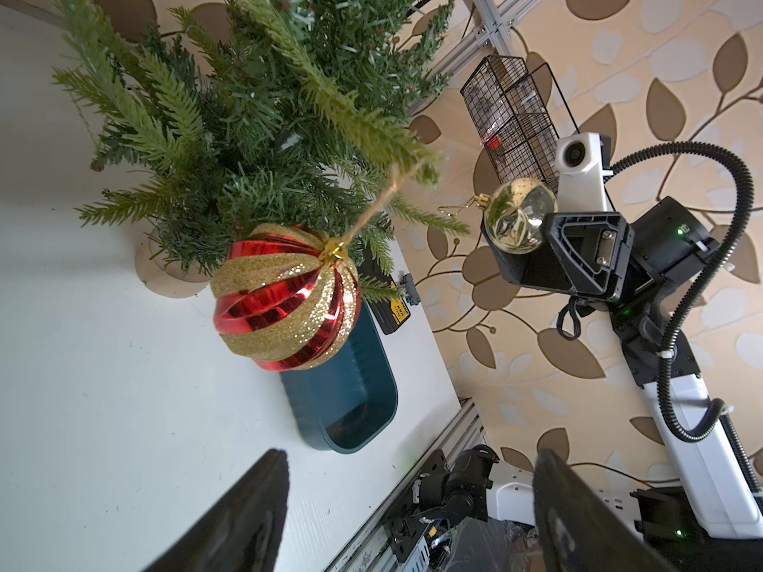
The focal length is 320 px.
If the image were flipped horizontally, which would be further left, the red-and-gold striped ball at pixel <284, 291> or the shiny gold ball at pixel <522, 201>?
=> the shiny gold ball
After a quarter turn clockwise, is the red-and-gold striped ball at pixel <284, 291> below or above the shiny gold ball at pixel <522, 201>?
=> above
